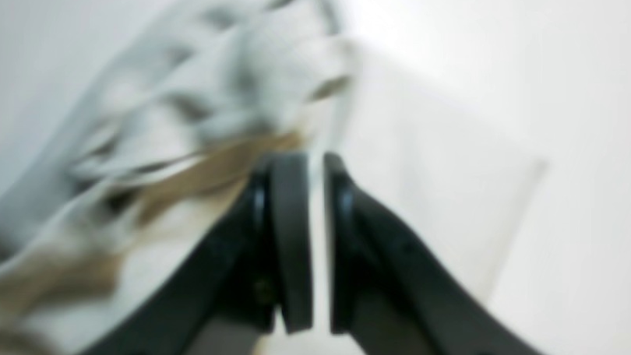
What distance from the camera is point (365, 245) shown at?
87 millimetres

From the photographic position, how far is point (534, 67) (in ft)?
0.861

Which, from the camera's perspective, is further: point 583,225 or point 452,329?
point 583,225

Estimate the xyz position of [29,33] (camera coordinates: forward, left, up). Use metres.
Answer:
(0.214, 0.140, 0.070)

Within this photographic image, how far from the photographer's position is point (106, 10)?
222 millimetres

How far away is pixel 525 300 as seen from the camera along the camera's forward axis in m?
0.235

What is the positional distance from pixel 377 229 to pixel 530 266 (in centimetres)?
19.2

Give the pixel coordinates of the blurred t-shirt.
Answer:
(188, 113)

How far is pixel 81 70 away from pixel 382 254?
0.195 metres

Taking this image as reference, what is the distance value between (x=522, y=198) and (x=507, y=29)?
0.332 ft

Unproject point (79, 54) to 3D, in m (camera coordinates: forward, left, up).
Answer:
(0.215, 0.116, 0.060)

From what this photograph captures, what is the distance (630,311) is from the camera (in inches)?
9.67

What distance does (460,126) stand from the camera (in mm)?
246

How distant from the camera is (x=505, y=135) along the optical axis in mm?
250

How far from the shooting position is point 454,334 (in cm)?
6.0

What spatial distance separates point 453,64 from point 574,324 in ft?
0.541

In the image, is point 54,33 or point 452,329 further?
point 54,33
